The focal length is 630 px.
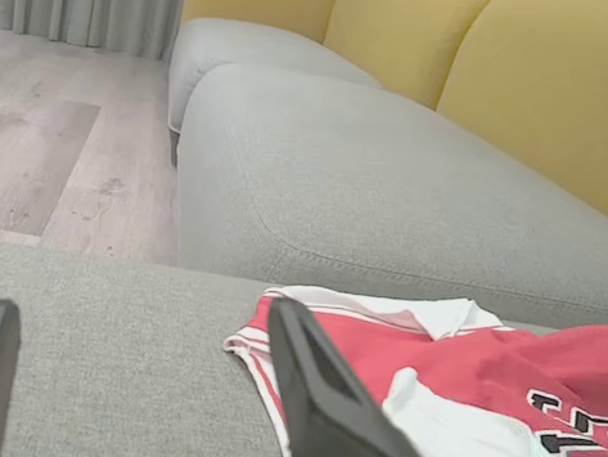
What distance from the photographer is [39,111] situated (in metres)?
1.980

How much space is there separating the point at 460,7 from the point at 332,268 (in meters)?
1.284

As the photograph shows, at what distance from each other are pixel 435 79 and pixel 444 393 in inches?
59.88

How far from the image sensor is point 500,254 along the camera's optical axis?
70.7cm

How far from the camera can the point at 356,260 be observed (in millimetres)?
639

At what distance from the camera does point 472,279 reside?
0.670m

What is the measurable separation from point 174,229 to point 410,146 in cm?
61.1

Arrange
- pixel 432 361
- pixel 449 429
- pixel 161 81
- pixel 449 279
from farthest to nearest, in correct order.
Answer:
pixel 161 81 → pixel 449 279 → pixel 432 361 → pixel 449 429

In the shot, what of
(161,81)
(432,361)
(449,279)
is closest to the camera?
(432,361)

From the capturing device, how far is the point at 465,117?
1589 millimetres

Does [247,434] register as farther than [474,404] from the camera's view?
No

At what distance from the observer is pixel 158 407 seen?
0.263 meters

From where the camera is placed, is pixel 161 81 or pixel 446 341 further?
pixel 161 81

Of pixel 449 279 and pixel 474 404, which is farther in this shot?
pixel 449 279

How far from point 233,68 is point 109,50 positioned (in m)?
2.249

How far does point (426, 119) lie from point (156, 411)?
3.905ft

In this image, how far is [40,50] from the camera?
294.0cm

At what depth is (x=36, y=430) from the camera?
8.91 inches

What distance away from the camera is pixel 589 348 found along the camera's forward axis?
1.244ft

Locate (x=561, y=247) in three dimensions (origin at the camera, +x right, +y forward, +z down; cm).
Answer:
(26.7, 75.8, 2.3)

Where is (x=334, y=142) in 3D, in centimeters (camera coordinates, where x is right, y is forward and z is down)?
(3.9, 92.7, -11.8)

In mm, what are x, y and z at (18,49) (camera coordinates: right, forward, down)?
(-1355, 2877, -878)

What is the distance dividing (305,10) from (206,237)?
7.101ft
